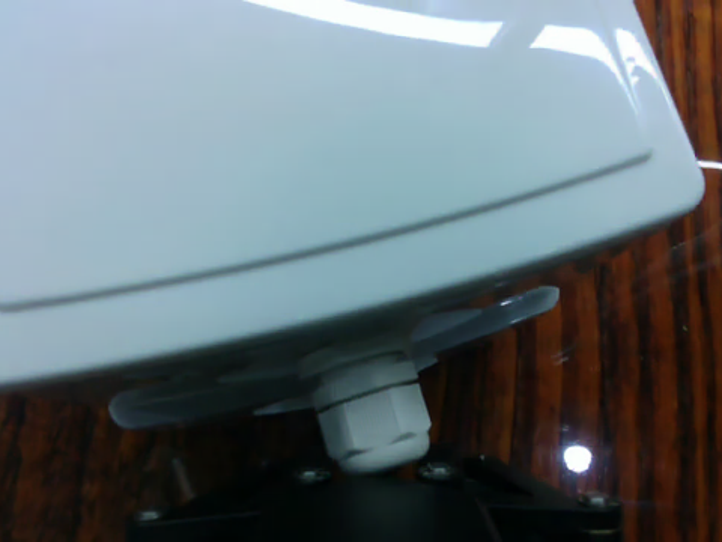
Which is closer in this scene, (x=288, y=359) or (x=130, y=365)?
(x=130, y=365)

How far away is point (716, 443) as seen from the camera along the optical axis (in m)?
0.343

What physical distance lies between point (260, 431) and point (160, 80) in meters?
0.210

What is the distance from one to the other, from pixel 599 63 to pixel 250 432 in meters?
0.237

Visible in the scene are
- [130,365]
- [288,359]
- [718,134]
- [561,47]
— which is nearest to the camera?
[130,365]

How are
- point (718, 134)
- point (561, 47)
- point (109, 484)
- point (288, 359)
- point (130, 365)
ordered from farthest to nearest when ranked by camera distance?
point (718, 134), point (109, 484), point (288, 359), point (561, 47), point (130, 365)

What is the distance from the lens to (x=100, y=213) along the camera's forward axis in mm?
151

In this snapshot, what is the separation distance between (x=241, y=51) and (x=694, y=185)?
0.113 meters

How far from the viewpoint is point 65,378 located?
0.145m

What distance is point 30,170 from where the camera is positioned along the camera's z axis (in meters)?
0.152

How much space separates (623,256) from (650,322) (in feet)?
0.124

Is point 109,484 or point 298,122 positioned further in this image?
point 109,484

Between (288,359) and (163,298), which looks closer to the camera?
(163,298)

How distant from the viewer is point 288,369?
21.4 centimetres

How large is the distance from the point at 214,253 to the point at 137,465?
211 mm

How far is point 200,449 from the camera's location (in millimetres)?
327

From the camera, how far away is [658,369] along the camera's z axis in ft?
1.146

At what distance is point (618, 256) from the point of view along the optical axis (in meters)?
0.362

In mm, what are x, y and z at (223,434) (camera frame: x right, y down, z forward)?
(-66, 78, 329)

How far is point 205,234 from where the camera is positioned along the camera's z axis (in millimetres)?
151

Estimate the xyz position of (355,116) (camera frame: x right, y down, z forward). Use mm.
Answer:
(-1, -36, 160)

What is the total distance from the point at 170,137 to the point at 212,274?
0.111 ft

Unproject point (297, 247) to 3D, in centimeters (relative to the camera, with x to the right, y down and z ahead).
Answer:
(-1.4, -0.5, 15.1)
